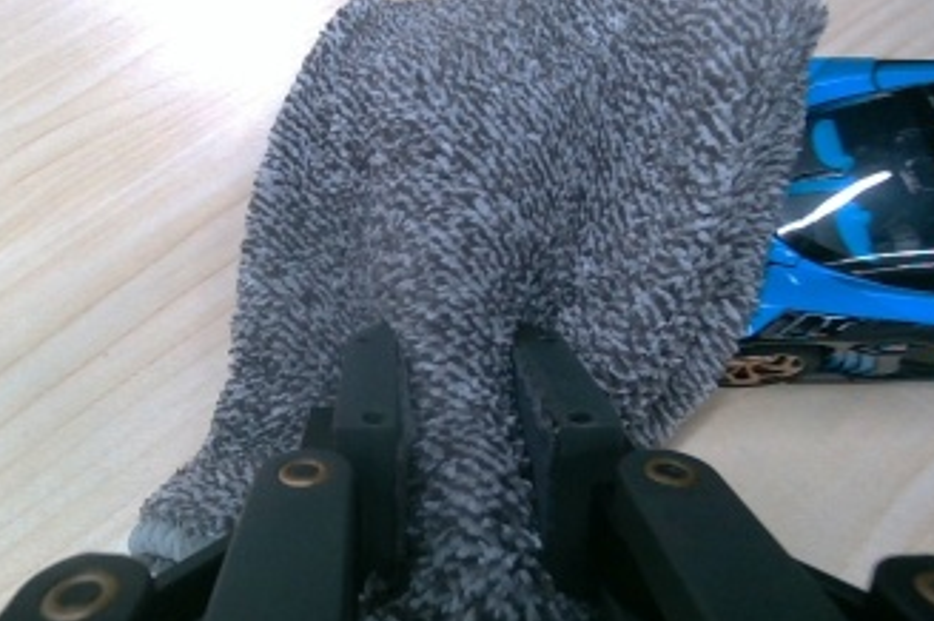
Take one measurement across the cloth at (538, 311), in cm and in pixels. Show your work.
Actual size ≈ 8.8 cm
Endpoints: (249, 212), (717, 373)
Size in pixels = √((717 - 249)² + (373 - 212)²) = 495 px
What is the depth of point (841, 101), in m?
0.123
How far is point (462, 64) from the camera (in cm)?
10.8
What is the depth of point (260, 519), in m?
0.063
